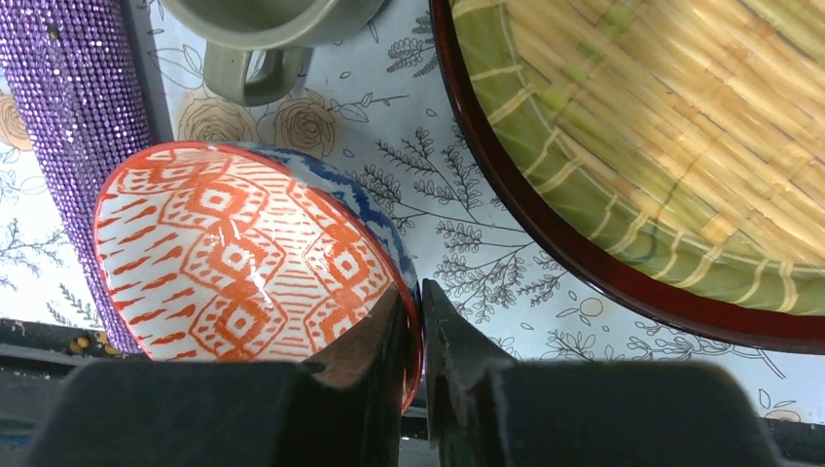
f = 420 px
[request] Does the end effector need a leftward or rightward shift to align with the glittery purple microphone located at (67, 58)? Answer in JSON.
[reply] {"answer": "left"}
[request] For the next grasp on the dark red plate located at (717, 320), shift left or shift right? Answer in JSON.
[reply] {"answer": "right"}
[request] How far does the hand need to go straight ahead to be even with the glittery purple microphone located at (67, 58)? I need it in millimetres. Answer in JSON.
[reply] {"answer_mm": 57}
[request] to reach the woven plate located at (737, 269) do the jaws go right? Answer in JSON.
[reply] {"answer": true}
